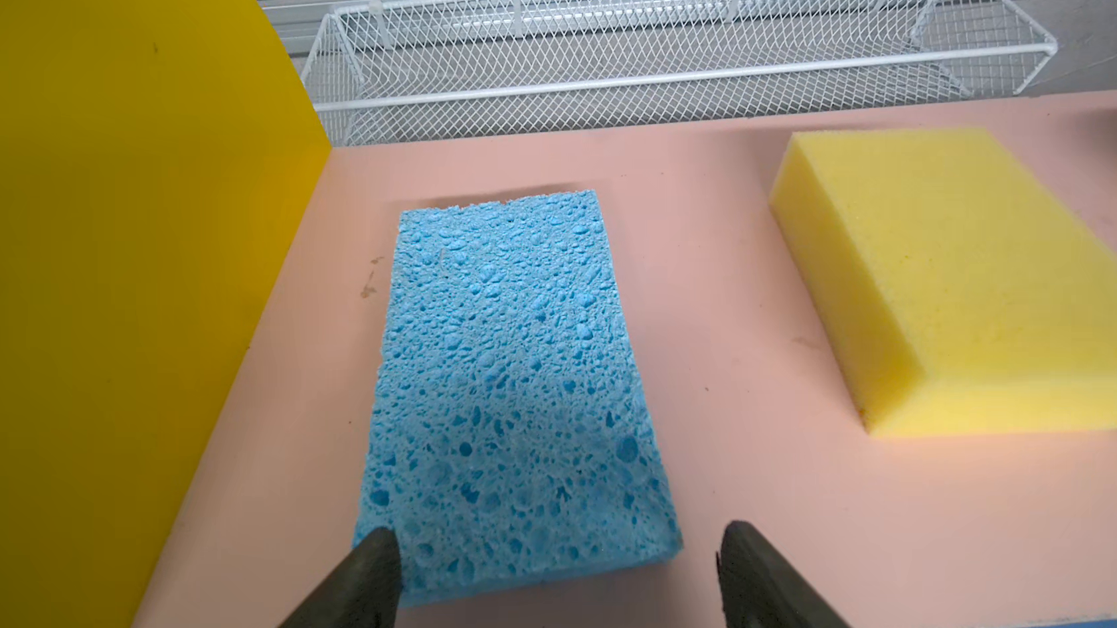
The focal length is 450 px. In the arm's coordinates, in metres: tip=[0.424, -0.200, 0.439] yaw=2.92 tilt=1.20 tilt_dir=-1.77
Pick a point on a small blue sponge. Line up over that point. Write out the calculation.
Small blue sponge: pixel (515, 479)
Where the gripper would land: (561, 559)
Error right in the image ~ -0.012 m
Error up in the image ~ 0.016 m
Image right, in the arm's axes = (cos(yaw), sin(yaw)) = (cos(2.92), sin(2.92)) = (-0.976, 0.220)
Image up, in the arm's axes = (-sin(yaw), cos(yaw)) = (-0.220, -0.976)
Move = error right * image right + error up * image up = -0.012 * (-0.976, 0.220) + 0.016 * (-0.220, -0.976) = (0.008, -0.018) m
New position = tip + move = (0.424, -0.200) + (0.008, -0.018) = (0.432, -0.218) m
Length of the move = sqrt(0.008**2 + (-0.018)**2) = 0.01970 m
Lined up before the move (within 0.02 m)? 0.01970 < 0.02, so yes
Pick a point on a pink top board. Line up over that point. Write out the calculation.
Pink top board: pixel (970, 532)
Where the gripper would land: (561, 559)
Error right in the image ~ 0.100 m
Error up in the image ~ 0.007 m
Image right, in the arm's axes = (cos(yaw), sin(yaw)) = (cos(2.92), sin(2.92)) = (-0.976, 0.220)
Image up, in the arm's axes = (-sin(yaw), cos(yaw)) = (-0.220, -0.976)
Move = error right * image right + error up * image up = 0.100 * (-0.976, 0.220) + 0.007 * (-0.220, -0.976) = (-0.099, 0.015) m
New position = tip + move = (0.424, -0.200) + (-0.099, 0.015) = (0.325, -0.185) m
Length of the move = sqrt((-0.099)**2 + 0.015**2) = 0.100 m
Lined up before the move (within 0.02 m)? 0.100 >= 0.02, so no
